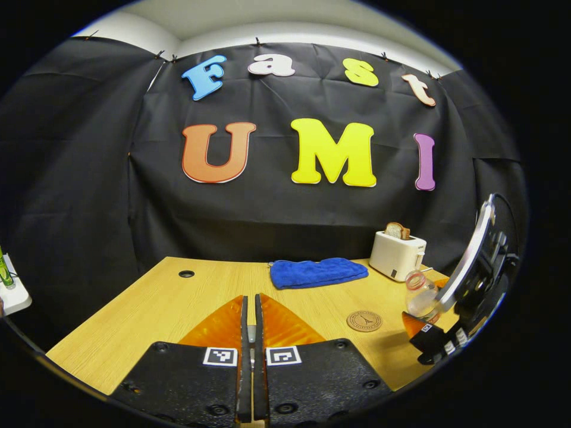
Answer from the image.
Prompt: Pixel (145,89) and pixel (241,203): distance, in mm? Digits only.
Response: 876

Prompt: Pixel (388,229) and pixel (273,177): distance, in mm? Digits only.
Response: 490

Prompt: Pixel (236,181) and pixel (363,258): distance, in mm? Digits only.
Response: 631

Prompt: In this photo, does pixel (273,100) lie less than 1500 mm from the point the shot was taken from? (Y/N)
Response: Y

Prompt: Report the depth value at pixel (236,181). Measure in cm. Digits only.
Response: 67.1

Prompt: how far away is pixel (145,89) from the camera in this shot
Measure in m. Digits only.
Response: 0.562

